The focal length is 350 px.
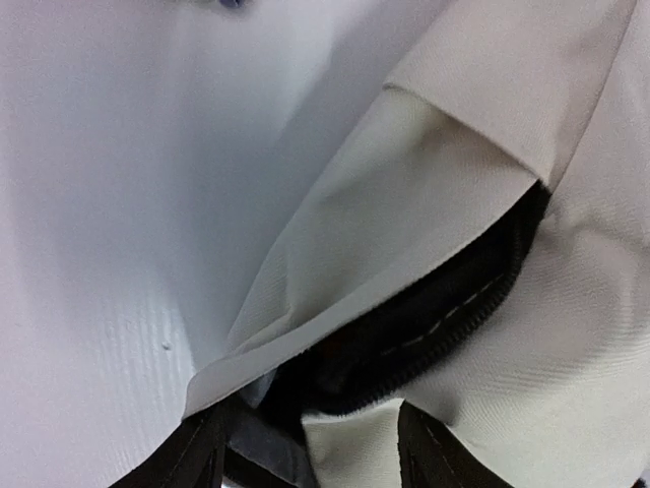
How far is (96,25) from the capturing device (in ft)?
0.306

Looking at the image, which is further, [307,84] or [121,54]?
[307,84]

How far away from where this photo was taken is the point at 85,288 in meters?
0.117

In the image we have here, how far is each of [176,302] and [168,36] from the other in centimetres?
10.4

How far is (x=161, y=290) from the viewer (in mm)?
128

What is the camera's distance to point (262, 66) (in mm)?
119

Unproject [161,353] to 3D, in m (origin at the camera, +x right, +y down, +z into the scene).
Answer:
(-0.067, 0.050, 0.134)

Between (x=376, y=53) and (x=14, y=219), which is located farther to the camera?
(x=376, y=53)

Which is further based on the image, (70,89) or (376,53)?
(376,53)

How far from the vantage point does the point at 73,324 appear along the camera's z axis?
118 mm

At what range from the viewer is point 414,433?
0.256 ft

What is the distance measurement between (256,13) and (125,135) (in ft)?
0.221

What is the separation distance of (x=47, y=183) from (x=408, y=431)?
0.486 ft

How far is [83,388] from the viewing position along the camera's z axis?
0.125 m

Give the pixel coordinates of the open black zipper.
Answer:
(448, 315)

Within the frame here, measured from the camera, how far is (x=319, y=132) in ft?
0.439

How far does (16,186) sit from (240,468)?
5.04 inches

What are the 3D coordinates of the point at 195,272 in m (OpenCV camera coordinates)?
(-0.048, 0.014, 0.131)
